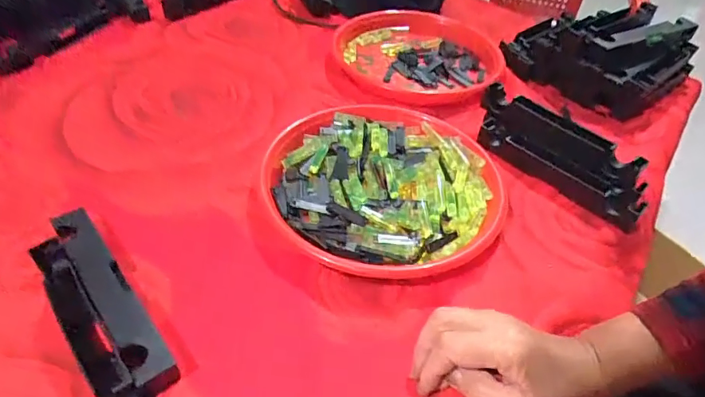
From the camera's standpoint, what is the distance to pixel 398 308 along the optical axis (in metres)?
0.40

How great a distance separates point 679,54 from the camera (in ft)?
2.31

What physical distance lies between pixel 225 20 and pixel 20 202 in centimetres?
41.8

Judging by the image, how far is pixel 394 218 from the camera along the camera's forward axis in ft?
1.51

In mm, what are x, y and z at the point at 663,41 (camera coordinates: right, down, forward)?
(457, -230, 688)

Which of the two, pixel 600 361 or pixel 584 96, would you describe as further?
pixel 584 96

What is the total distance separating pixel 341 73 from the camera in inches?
25.17

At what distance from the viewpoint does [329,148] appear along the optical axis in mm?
520

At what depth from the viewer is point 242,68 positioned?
0.65 m

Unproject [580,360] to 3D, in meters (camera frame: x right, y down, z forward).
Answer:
(0.164, 0.117, 0.337)

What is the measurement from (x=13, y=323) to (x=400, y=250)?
0.33 meters

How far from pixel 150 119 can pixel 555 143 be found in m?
0.49

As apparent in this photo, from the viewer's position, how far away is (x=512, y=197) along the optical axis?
505 millimetres

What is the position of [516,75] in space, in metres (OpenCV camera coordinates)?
(0.244, -0.183, 0.696)

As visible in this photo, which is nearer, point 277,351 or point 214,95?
point 277,351

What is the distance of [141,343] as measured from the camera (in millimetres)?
350

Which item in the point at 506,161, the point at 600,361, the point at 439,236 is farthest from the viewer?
the point at 506,161

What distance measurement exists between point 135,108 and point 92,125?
53 mm

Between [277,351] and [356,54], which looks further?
[356,54]

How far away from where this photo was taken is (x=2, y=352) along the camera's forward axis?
1.184ft

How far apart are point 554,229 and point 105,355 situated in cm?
42.5

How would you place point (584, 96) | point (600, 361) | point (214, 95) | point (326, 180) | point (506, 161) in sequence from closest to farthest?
point (600, 361) < point (326, 180) < point (506, 161) < point (214, 95) < point (584, 96)

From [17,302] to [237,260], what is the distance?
7.09 inches
